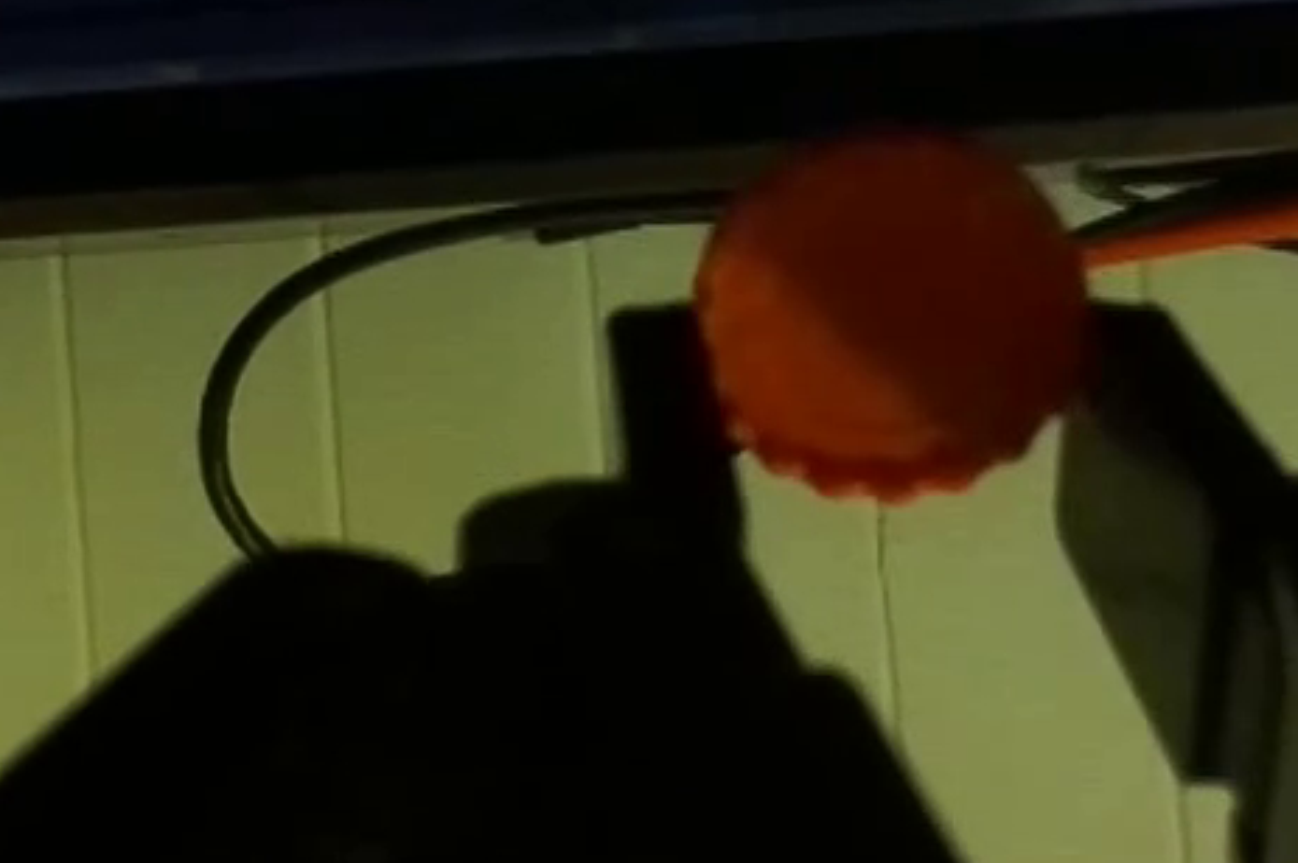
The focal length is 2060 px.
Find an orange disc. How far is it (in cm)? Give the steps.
Location: (887, 281)
Opposite edges: (712, 363), (1081, 267)
Size in the image = sqrt((1081 - 712)**2 + (363 - 267)**2) = 381 px
True size ~ 2.9 cm
Depth = focal length * true size / size in the image = 2060 * 2.9 / 381 = 15.7 cm
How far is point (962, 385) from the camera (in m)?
0.154
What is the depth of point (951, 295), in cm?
15.5
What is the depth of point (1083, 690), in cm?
60.6
